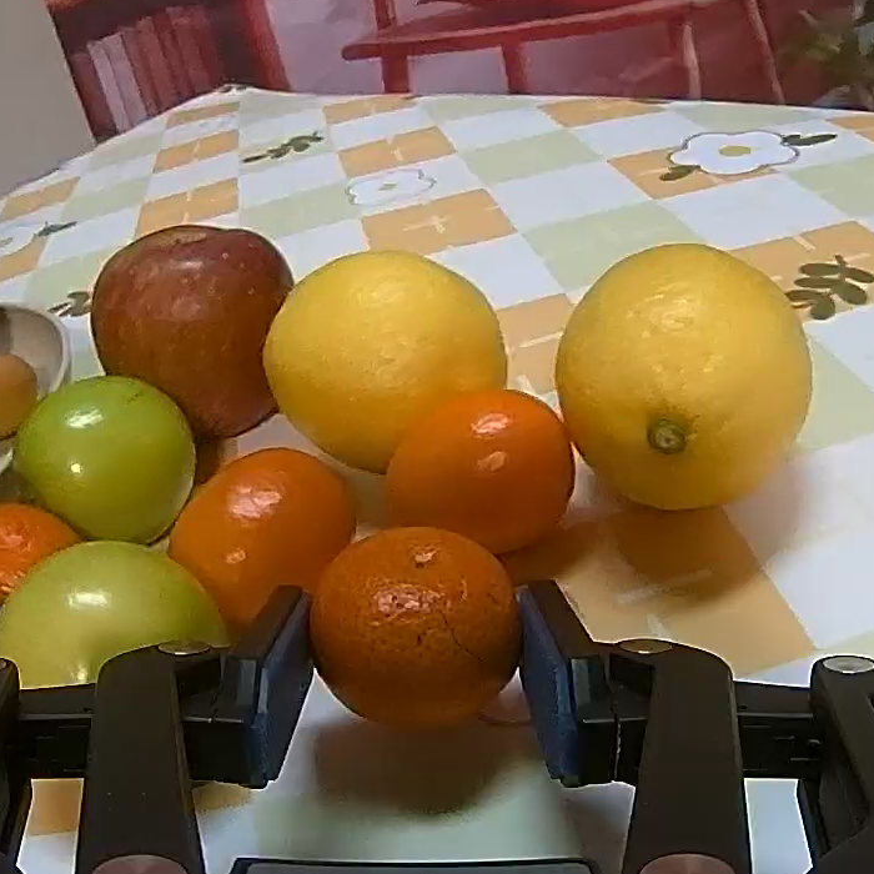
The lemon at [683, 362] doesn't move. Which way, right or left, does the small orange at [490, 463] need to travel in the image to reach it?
Right.
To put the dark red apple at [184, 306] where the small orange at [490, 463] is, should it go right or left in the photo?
Right.
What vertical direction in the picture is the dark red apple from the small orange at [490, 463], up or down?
Up.
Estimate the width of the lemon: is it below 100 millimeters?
Yes.
